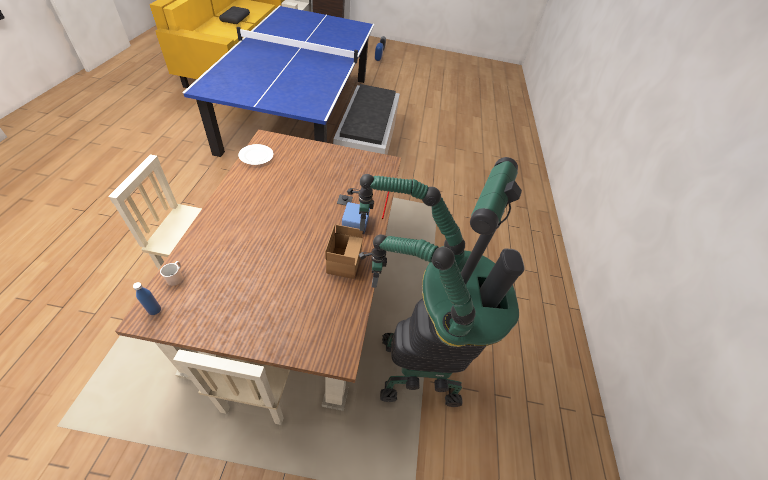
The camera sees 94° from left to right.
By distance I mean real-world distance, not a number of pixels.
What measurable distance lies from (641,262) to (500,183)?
1.923 m

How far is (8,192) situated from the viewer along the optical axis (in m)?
3.277

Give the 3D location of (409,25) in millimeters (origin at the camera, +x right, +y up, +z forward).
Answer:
(457, 3848, 6441)

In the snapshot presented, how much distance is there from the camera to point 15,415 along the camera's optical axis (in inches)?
85.95

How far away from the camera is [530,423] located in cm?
252.2

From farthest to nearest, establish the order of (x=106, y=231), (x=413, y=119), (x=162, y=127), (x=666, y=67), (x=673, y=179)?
1. (x=413, y=119)
2. (x=162, y=127)
3. (x=106, y=231)
4. (x=666, y=67)
5. (x=673, y=179)

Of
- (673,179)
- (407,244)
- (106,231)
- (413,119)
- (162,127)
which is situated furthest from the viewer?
(413,119)

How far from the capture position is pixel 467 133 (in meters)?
4.884

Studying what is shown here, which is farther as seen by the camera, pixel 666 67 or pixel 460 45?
pixel 460 45

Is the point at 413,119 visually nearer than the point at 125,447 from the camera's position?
No

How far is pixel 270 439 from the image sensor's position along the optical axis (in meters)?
2.261

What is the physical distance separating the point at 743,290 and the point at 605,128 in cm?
205.9

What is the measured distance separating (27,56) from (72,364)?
3864 millimetres

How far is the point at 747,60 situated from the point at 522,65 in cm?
506.0

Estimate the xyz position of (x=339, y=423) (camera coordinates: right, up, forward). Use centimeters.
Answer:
(-29.4, -121.0, 236.8)

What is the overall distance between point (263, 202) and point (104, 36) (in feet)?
14.753

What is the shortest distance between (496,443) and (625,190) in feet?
7.183

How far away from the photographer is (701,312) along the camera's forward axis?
201.7 cm

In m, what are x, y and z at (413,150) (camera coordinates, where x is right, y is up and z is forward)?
(0.368, 1.115, 4.474)

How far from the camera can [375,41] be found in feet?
21.406

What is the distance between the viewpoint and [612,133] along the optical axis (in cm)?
324.8

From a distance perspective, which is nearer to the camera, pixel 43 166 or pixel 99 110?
pixel 43 166

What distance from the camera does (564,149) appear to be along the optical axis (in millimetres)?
4160
